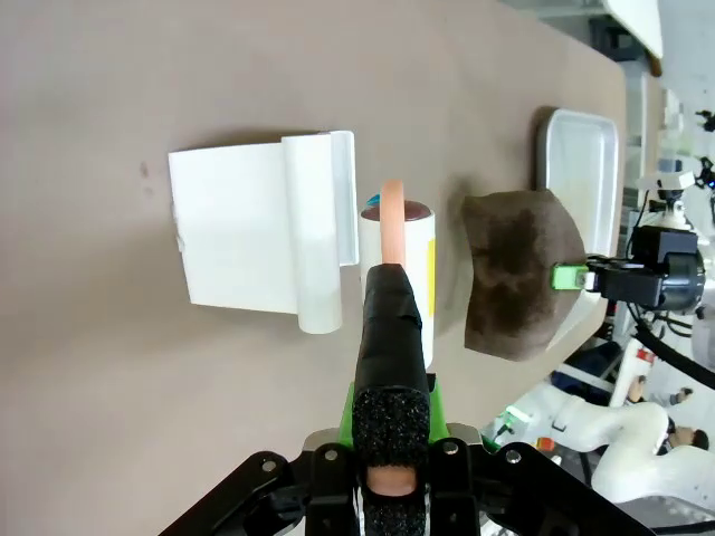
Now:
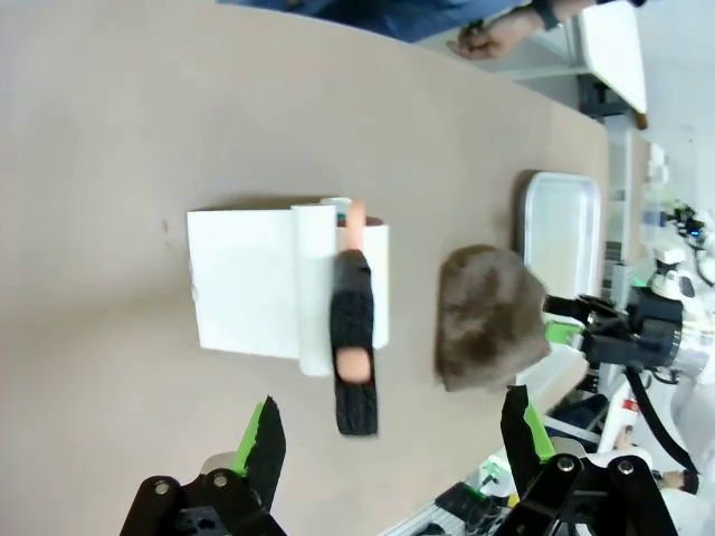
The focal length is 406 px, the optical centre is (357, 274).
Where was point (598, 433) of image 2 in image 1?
[612, 382]
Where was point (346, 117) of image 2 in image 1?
[347, 44]
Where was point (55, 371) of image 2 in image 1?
[35, 341]
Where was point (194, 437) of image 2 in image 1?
[190, 401]
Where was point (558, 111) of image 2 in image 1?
[576, 47]
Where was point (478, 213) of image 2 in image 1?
[495, 150]
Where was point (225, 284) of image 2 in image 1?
[212, 231]
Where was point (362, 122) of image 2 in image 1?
[365, 49]
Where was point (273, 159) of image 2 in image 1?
[264, 90]
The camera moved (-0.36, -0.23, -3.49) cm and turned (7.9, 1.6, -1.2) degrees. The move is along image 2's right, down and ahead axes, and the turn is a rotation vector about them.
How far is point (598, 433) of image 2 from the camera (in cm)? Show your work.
In image 1: (612, 382)
Lens distortion: too large to triangulate
Depth ~ 182.2 cm
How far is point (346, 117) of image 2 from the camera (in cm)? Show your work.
In image 1: (347, 44)
Lens distortion: too large to triangulate
Depth ~ 34.0 cm
